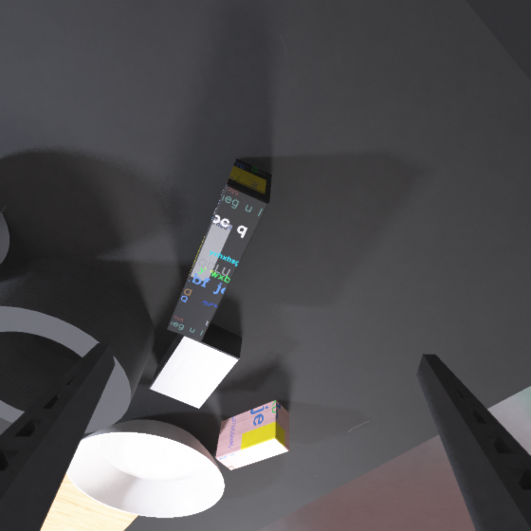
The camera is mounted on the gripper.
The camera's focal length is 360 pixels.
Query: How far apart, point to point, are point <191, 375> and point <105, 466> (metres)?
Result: 0.18 metres
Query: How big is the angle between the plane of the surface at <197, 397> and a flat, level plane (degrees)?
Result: 0°
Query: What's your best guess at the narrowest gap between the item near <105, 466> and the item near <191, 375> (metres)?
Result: 0.04 metres
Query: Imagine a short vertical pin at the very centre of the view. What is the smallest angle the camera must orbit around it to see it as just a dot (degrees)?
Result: 33°
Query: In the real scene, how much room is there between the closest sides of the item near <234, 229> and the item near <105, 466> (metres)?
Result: 0.12 metres
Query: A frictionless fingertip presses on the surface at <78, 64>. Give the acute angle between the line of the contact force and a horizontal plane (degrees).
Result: 90°
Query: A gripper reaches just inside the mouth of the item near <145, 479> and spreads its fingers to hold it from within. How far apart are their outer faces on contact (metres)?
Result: 0.14 metres
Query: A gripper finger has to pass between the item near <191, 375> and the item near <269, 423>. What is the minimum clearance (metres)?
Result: 0.04 metres
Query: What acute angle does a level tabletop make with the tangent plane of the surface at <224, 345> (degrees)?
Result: 89°
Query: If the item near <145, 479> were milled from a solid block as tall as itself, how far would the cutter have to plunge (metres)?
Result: 0.02 metres
